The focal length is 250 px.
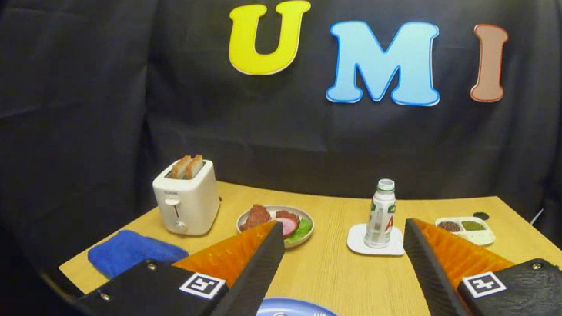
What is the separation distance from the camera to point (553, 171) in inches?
19.65

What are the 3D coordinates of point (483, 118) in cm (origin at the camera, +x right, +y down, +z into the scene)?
(63.9, -12.7, 60.6)

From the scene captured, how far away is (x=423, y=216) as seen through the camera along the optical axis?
2.171ft

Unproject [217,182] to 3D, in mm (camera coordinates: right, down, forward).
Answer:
(-266, 120, 1022)

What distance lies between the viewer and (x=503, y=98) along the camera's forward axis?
55.7cm

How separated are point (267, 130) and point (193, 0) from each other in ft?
2.486

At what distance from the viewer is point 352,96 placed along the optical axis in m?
0.746

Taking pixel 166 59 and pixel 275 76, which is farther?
pixel 166 59

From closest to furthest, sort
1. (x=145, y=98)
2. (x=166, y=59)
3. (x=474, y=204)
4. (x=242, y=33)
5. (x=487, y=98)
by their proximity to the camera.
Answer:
(x=487, y=98) < (x=474, y=204) < (x=242, y=33) < (x=166, y=59) < (x=145, y=98)

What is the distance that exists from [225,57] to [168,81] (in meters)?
0.337

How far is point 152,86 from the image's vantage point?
3.481 feet

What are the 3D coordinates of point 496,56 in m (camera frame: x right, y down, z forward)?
(0.673, -0.362, 0.519)

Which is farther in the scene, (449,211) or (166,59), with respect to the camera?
(166,59)

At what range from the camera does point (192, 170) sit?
64.8 centimetres

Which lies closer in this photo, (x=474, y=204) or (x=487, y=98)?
(x=487, y=98)

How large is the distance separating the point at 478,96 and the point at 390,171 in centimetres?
41.5

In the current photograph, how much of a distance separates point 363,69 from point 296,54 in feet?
0.762

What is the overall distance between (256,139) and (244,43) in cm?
40.5

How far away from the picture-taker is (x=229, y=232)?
659 mm

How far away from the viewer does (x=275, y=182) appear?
941mm

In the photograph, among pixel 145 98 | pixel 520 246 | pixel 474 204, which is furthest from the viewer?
pixel 145 98

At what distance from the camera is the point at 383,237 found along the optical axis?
0.536m

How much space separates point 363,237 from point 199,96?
2.701 feet
